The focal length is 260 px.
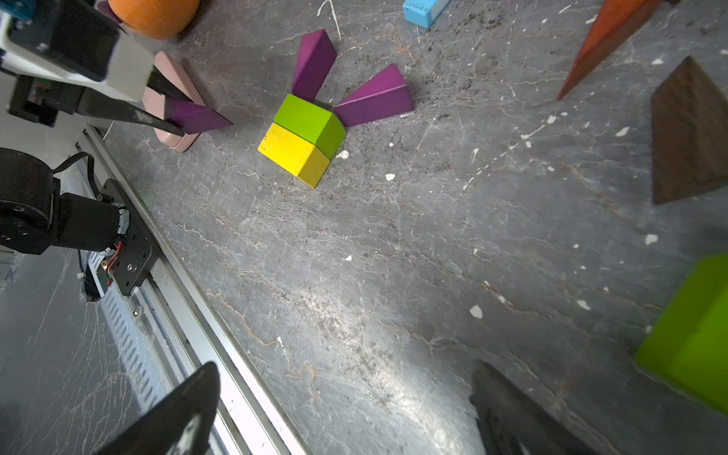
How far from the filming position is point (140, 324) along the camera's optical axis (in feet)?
0.976

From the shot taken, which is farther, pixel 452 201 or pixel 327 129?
pixel 327 129

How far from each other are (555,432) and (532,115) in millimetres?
184

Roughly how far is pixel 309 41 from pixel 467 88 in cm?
15.3

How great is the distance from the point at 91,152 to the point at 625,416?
0.745 m

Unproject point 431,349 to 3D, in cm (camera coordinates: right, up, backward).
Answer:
(5.4, -7.7, -17.2)

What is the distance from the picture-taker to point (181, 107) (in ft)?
0.791

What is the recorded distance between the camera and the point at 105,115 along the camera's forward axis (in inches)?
8.02

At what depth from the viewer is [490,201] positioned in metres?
0.177

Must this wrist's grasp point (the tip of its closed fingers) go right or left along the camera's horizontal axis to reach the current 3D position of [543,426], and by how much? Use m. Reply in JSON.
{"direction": "right", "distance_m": 0.047}

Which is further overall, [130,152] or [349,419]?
[130,152]

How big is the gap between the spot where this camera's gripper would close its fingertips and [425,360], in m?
0.098

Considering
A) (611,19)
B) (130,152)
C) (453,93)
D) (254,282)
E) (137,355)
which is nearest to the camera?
(611,19)

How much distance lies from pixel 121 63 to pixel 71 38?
20 mm

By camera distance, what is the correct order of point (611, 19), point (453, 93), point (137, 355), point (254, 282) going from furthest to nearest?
1. point (137, 355)
2. point (254, 282)
3. point (453, 93)
4. point (611, 19)

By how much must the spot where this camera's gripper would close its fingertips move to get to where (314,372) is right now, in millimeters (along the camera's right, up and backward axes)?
(-29, -57, -108)

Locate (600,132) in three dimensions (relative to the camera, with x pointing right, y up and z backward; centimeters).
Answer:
(15.6, 5.5, -16.0)

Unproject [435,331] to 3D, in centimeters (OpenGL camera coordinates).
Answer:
(5.7, -6.6, -17.4)

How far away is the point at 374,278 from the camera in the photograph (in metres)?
0.199

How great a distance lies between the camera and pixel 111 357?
30.7 cm

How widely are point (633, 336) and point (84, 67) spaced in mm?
314

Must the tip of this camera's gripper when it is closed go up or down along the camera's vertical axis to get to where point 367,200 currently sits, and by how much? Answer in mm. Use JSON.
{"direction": "up", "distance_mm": 73}

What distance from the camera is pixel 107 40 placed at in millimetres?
134

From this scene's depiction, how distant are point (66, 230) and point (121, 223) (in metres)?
0.050

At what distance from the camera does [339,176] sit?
0.234 metres

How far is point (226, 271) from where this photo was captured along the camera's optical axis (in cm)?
26.6

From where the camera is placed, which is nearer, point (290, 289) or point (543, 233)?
point (543, 233)
